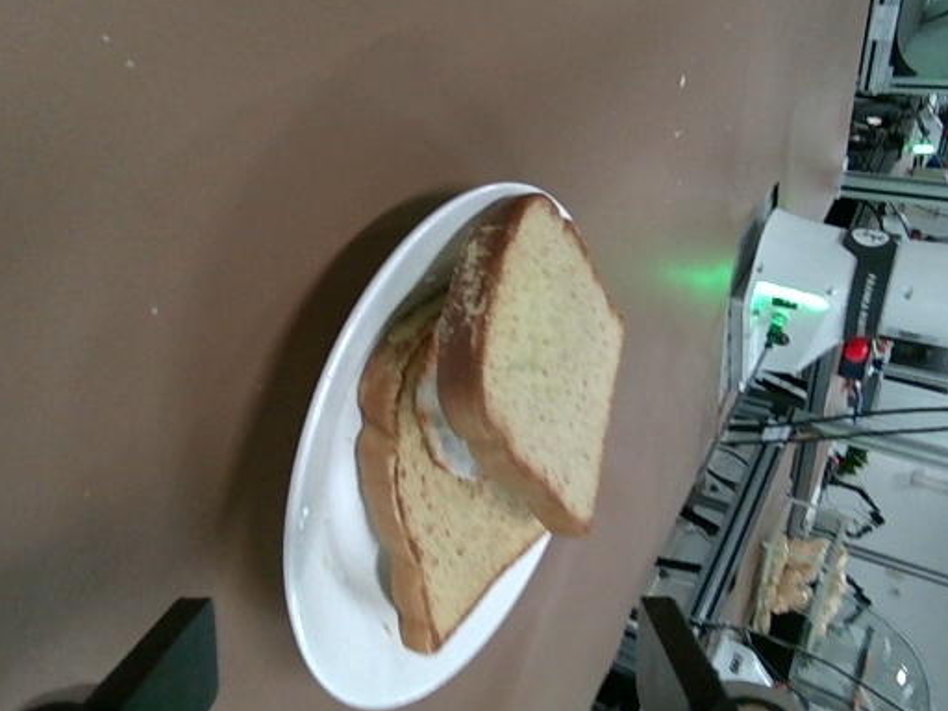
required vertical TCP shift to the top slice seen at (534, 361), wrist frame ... 2 in up.
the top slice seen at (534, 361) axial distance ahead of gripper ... 4 in.
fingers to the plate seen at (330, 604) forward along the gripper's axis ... 4 in.
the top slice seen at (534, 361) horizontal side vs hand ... Right.
